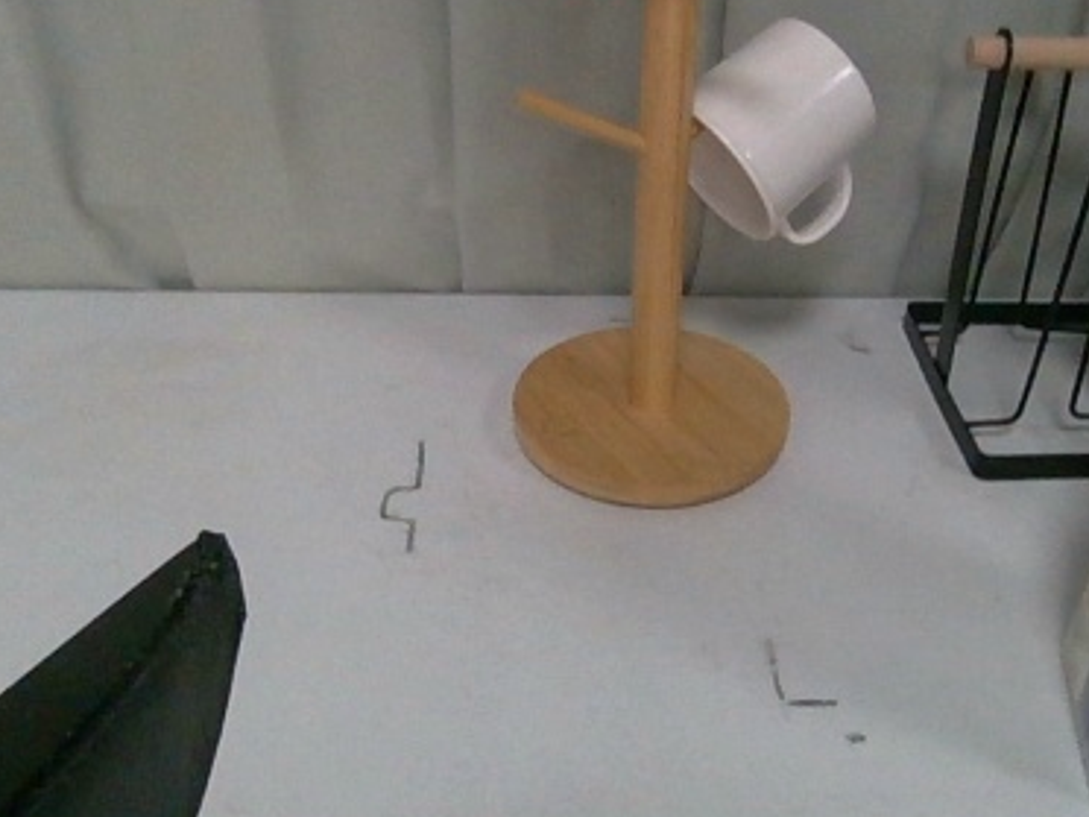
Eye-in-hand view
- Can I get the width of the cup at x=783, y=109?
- My estimate is 84mm.
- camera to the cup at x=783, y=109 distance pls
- The camera is 469mm from the cup at x=783, y=109.
